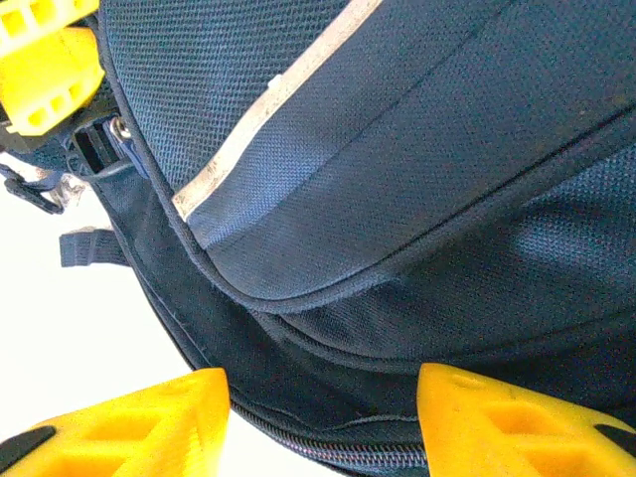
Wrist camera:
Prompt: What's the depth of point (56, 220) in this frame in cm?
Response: About 29.9 cm.

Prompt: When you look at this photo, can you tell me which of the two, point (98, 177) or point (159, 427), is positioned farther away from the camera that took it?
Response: Point (98, 177).

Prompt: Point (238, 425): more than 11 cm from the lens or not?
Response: Yes.

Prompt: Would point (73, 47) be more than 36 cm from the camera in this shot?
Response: No.

